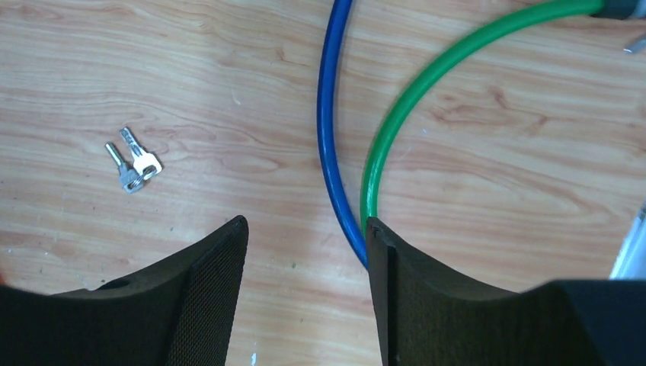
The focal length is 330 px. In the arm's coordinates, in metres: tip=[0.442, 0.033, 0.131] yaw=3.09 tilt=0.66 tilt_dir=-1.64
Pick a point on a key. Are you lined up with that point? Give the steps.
Key: pixel (146, 164)
Going straight down, the gripper lands at: (311, 178)
Error right in the image ≈ -0.126 m
Error up in the image ≈ 0.012 m
Image right, in the arm's axes = (cos(yaw), sin(yaw)) = (cos(3.09), sin(3.09)) = (-0.999, 0.052)
Image up, in the arm's axes = (-sin(yaw), cos(yaw)) = (-0.052, -0.999)
Move = error right × image right + error up × image up = -0.126 × (-0.999, 0.052) + 0.012 × (-0.052, -0.999) = (0.125, -0.019) m
Target = tip + move = (0.442, 0.033) + (0.125, -0.019) = (0.567, 0.014) m
Distance to move = √(0.125² + (-0.019)²) = 0.126 m
Lined up (within 0.02 m)? 0.126 ≥ 0.02, so no
